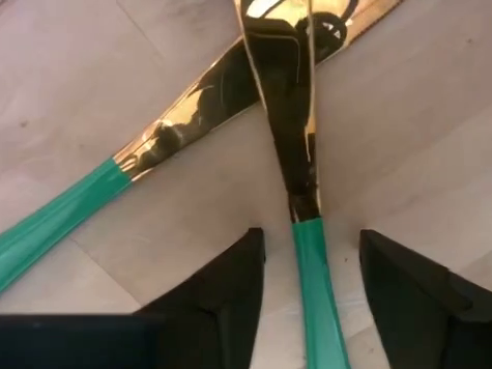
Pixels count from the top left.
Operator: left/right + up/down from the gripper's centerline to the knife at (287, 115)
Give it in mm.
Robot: left 9 mm; up 42 mm
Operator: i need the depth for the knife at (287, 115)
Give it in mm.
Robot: 99 mm
